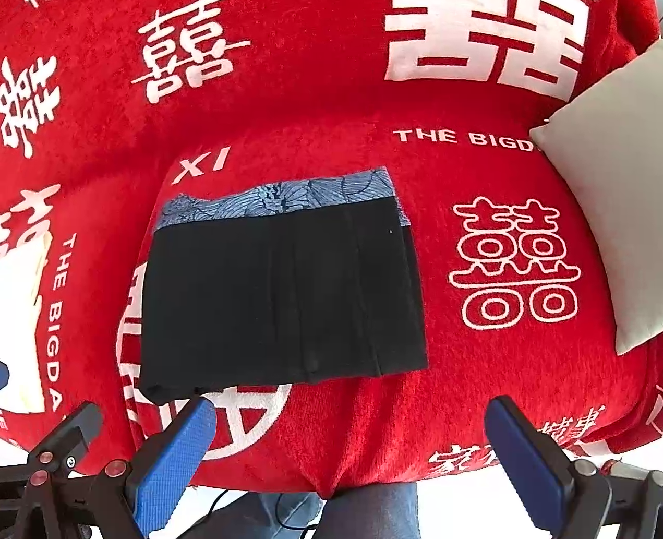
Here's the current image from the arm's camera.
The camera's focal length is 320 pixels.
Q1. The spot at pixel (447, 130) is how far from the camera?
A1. Roughly 442 millimetres.

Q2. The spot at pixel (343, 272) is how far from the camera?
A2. Roughly 286 millimetres.

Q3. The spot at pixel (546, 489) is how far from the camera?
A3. Roughly 56 millimetres.

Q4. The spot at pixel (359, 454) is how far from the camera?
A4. Roughly 305 millimetres.

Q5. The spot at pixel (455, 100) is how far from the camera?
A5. Roughly 435 millimetres.

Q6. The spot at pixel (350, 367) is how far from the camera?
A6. Roughly 255 millimetres.

